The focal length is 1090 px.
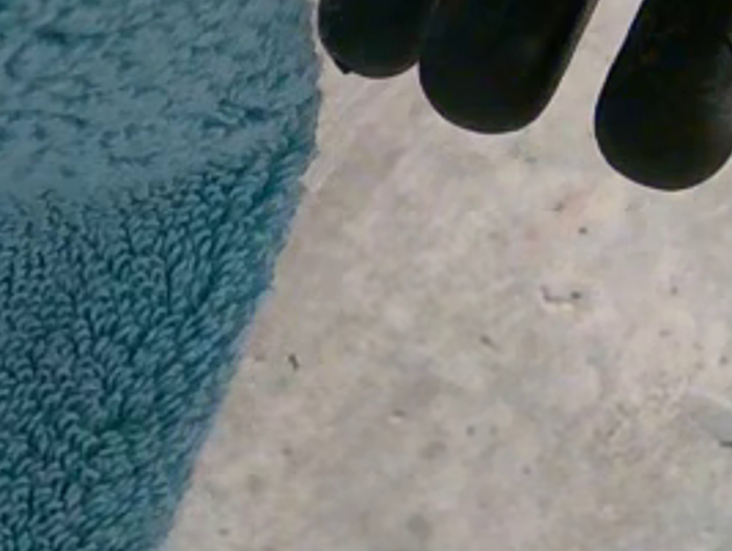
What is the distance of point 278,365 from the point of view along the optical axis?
0.703 meters

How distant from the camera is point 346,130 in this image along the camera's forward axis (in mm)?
729

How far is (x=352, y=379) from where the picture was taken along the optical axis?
0.697 m

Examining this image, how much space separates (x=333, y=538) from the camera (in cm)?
68.0

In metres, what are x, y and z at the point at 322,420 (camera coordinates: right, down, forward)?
(-0.028, 0.090, 0.694)

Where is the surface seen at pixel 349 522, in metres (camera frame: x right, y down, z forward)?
(-0.011, 0.149, 0.681)

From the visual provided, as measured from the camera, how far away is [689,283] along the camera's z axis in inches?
27.15

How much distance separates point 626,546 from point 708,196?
22.4cm

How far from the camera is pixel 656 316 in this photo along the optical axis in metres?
0.688

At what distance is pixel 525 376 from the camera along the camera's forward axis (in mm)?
688

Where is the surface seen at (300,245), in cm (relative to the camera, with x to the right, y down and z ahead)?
(-4.4, -2.1, 71.9)

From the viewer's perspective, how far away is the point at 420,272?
706 millimetres

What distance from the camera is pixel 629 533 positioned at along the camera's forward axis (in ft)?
2.187

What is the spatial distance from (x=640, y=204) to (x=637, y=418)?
13.5 centimetres

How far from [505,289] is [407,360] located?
7.8 centimetres
